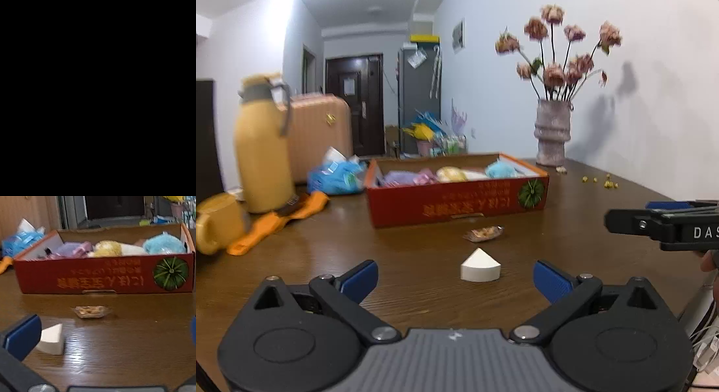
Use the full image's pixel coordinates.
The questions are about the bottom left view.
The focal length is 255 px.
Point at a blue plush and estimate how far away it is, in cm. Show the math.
Location: (163, 244)
Opposite edges: (142, 243), (182, 242)
Span in pixels = sqrt((182 - 142)^2 + (243 - 242)^2) = 40 px
Physical span ≈ 8.4 cm
Depth = focal length * physical span / span in pixels = 255 * 8.4 / 40 = 53.5 cm
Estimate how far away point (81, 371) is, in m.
0.265
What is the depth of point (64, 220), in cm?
410.0
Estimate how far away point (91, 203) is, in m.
5.095
